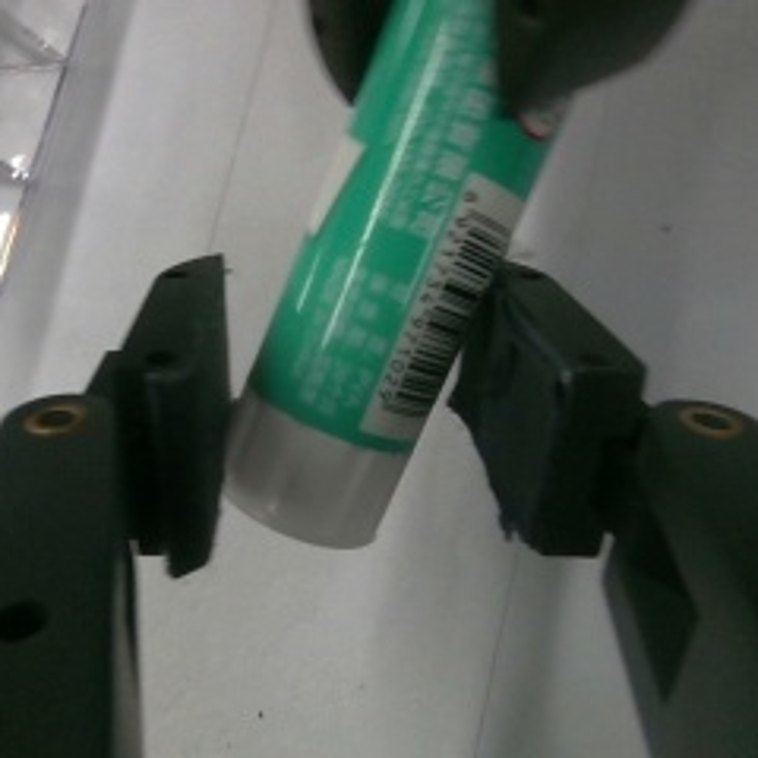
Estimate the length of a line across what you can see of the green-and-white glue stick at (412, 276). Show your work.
Real size: about 2.0 cm
Edges: (307, 235), (475, 301)
Size in the image = sqrt((475 - 307)^2 + (301 - 235)^2) = 180 px
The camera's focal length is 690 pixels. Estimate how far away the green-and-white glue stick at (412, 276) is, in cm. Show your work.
Depth = focal length * real size / size in the image = 690 * 2.0 / 180 = 7.7 cm
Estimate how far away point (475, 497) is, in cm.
13.8
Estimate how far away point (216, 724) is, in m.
0.154
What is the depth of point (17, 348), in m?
0.210
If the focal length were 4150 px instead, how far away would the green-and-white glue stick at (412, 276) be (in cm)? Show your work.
Depth = focal length * real size / size in the image = 4150 * 2.0 / 180 = 46.1 cm
